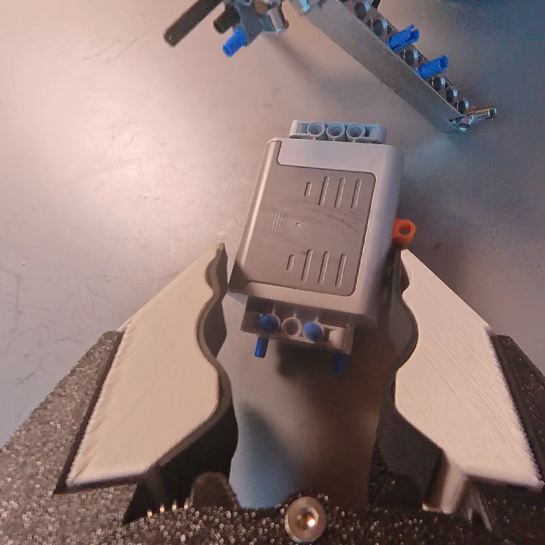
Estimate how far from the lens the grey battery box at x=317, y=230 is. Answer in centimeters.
about 12.9 centimetres
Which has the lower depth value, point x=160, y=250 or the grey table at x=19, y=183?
point x=160, y=250
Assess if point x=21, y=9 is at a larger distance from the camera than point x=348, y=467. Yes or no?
yes
